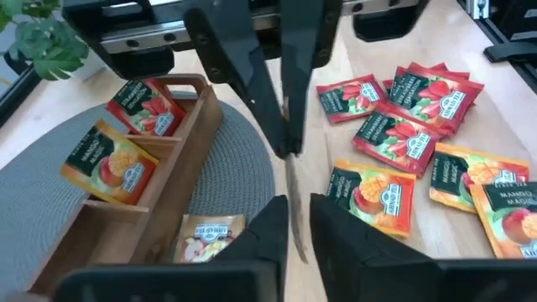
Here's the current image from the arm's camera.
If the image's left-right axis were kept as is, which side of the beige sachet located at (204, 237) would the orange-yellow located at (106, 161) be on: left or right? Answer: left
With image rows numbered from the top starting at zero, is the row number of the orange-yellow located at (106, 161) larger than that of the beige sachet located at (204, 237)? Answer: no
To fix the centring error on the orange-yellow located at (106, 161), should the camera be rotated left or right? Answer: left
